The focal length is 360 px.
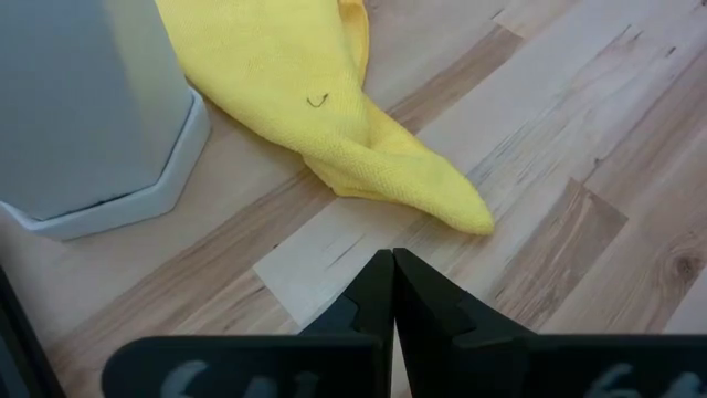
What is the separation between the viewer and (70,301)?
195mm

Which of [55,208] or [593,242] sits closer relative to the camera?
[55,208]

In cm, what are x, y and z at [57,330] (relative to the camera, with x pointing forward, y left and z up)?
(18.8, 15.9, -6.8)

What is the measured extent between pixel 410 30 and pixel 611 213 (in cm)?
19.8

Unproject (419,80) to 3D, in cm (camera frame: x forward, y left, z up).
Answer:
(26.5, -4.6, 9.1)

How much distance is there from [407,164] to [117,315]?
17.7 cm

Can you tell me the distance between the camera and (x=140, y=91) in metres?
0.165

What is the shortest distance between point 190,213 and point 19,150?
0.085 metres

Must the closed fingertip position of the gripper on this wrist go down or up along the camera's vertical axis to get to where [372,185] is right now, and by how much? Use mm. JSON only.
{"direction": "up", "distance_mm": 28}

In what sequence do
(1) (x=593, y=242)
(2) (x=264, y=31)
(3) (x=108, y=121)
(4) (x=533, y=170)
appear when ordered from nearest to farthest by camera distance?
(3) (x=108, y=121), (1) (x=593, y=242), (4) (x=533, y=170), (2) (x=264, y=31)

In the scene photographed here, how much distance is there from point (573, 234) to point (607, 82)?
134 millimetres

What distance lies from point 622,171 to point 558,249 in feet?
0.249

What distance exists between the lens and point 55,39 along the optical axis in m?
0.122

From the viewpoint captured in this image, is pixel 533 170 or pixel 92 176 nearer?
pixel 92 176

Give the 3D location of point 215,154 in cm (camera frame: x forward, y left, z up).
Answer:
(23.7, 9.4, 3.2)

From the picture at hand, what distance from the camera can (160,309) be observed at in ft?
0.632

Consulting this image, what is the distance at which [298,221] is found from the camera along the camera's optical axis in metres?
0.215

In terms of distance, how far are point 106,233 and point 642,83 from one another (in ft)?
1.248

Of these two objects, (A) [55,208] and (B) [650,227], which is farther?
(B) [650,227]

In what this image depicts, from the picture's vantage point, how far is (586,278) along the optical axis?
0.651 feet

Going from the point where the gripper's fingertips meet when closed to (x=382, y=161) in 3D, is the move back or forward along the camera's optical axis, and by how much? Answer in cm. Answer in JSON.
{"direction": "forward", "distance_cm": 8.2}

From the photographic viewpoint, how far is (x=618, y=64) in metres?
0.271

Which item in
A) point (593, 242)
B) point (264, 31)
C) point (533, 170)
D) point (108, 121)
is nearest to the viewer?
point (108, 121)

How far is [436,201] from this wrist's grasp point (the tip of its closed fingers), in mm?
92

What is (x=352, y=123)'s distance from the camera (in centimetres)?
21.3

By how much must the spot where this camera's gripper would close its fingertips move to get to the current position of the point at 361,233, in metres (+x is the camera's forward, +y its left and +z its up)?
(0.102, 0.007, 0.001)

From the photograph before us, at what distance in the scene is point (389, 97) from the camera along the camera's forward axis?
25.8 centimetres
